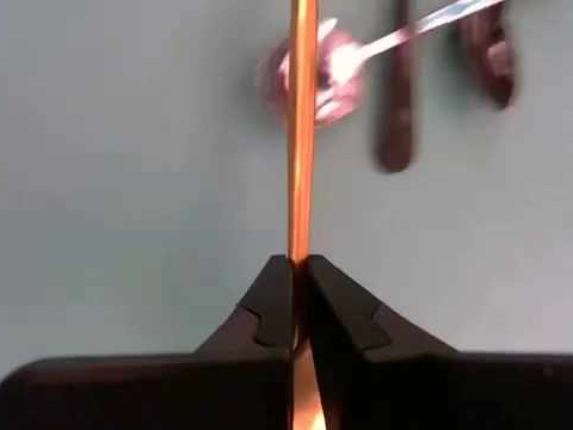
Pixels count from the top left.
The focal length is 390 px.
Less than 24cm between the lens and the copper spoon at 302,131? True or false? true
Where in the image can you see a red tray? I can't find the red tray in this picture.
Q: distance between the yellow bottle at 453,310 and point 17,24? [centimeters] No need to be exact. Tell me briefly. I don't see a yellow bottle.
